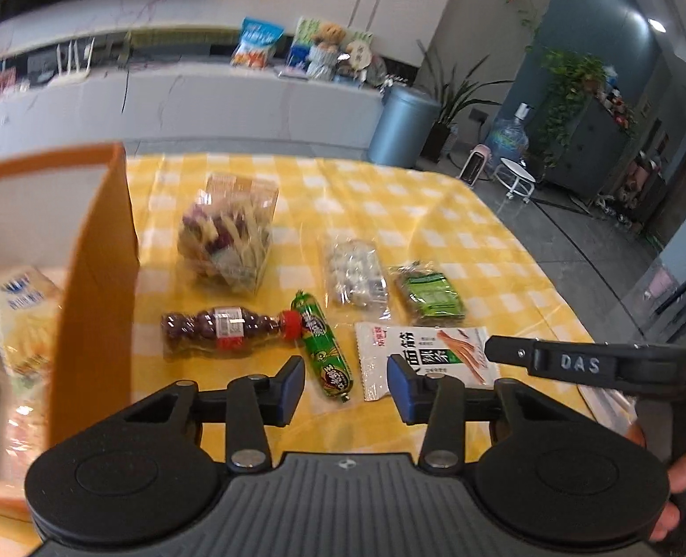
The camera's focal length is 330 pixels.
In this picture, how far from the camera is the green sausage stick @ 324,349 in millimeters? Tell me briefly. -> 223 millimetres, roughly.
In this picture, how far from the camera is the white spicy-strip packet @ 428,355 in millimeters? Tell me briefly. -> 255 millimetres, roughly.
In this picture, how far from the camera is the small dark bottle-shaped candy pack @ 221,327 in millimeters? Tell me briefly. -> 202 millimetres, roughly.
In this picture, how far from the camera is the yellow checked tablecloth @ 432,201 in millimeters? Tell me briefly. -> 471 millimetres, roughly.
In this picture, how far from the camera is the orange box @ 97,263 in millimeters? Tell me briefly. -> 132 millimetres, roughly.
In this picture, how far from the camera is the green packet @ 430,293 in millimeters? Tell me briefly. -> 296 millimetres, roughly.
